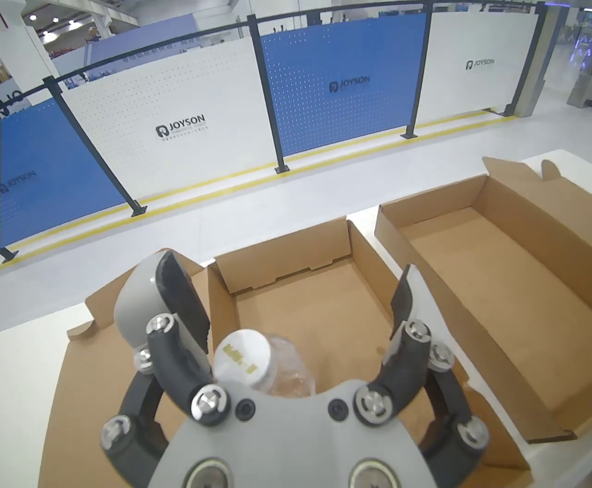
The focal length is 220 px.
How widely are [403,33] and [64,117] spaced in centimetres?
280.7

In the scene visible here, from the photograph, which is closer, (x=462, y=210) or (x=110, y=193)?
(x=462, y=210)

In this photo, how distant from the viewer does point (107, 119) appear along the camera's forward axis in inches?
64.36

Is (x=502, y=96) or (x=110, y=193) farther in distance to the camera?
(x=502, y=96)

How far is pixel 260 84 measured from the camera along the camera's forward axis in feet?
5.805

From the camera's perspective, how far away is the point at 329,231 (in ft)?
1.091

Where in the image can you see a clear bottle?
[243,355]

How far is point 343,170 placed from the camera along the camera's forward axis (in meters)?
2.075

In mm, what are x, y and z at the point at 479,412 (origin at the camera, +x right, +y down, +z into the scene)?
(162, 136, 175)

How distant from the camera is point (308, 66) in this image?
1758mm

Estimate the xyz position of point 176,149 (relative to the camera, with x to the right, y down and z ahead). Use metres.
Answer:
(-1.029, -0.932, 1.939)

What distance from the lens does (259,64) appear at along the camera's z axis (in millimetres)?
1671

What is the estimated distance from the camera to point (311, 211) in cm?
174.8

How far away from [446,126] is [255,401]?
3.220 metres

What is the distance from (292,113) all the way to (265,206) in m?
0.912

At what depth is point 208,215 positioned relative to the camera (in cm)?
192.8

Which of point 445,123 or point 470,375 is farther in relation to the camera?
point 445,123

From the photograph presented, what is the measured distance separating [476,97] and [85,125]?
12.370ft
